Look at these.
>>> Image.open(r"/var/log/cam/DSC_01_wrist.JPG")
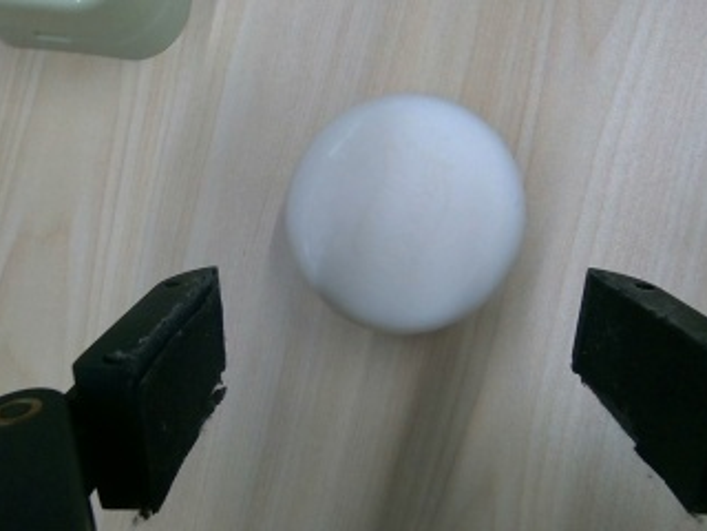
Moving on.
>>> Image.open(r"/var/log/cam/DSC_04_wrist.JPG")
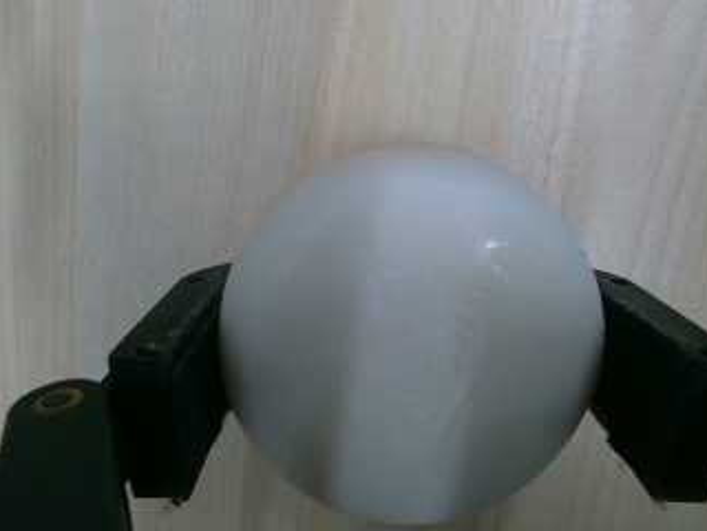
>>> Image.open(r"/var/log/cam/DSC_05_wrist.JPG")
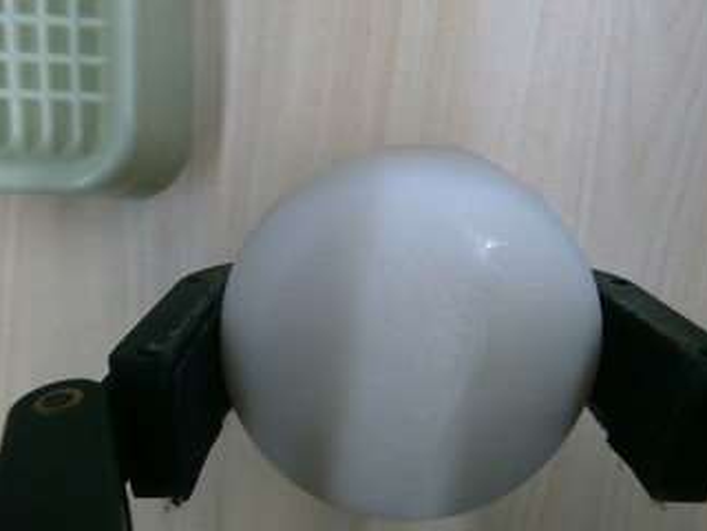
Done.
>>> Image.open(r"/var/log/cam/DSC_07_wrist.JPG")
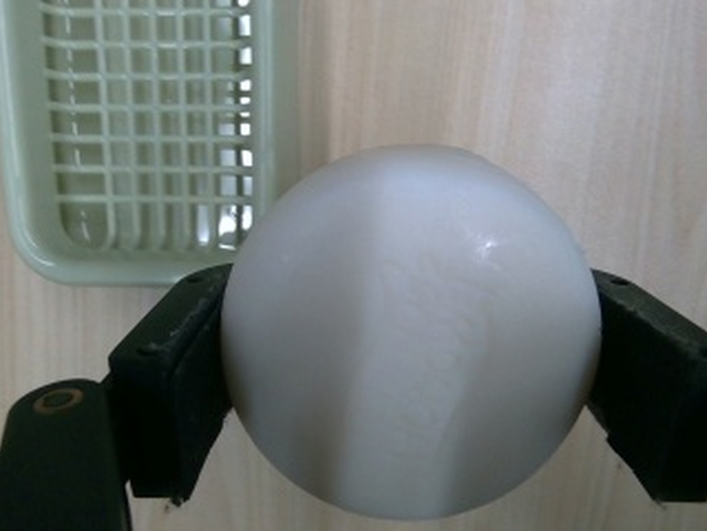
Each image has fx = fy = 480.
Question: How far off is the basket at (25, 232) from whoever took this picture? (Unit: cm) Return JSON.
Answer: {"estimate_cm": 14.9}

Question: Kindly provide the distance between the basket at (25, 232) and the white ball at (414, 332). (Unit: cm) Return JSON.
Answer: {"estimate_cm": 13.7}

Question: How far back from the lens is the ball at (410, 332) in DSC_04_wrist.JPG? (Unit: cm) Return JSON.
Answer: {"estimate_cm": 7.2}

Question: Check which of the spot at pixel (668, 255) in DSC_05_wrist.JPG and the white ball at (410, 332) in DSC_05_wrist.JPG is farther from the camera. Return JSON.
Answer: {"estimate": "spot at pixel (668, 255) in DSC_05_wrist.JPG"}

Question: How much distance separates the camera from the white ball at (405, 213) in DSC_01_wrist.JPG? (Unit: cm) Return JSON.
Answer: {"estimate_cm": 12.3}

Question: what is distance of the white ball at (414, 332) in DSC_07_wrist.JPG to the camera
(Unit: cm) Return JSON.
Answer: {"estimate_cm": 7.3}

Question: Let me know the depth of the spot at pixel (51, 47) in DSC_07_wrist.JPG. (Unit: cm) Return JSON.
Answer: {"estimate_cm": 15.2}

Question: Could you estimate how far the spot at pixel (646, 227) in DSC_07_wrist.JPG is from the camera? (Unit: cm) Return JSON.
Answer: {"estimate_cm": 16.9}

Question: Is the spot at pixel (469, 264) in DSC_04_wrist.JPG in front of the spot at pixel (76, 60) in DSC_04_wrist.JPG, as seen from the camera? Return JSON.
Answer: {"estimate": true}

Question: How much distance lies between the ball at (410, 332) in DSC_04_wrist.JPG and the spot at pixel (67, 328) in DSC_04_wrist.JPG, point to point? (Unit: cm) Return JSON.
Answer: {"estimate_cm": 8.8}

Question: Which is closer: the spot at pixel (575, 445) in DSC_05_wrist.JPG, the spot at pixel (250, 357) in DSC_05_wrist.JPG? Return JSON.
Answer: {"estimate": "spot at pixel (250, 357) in DSC_05_wrist.JPG"}

